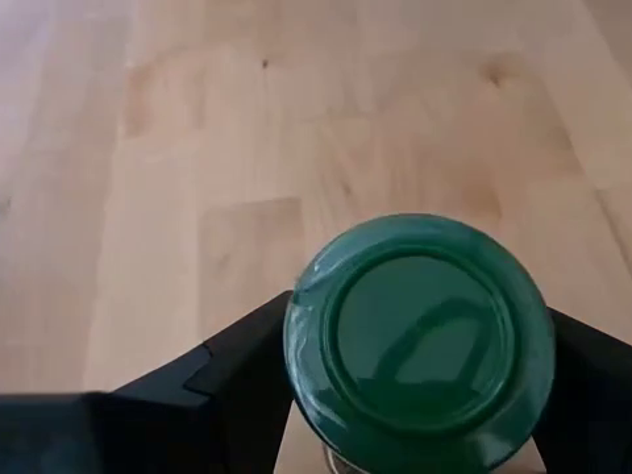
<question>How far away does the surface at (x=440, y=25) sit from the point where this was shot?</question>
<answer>About 25.3 cm from the camera.</answer>
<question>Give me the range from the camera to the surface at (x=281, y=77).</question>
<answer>Estimated at 24.6 cm.</answer>
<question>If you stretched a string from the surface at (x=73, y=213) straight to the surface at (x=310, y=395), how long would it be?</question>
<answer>About 19.3 cm.</answer>
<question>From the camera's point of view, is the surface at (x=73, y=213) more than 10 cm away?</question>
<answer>yep</answer>
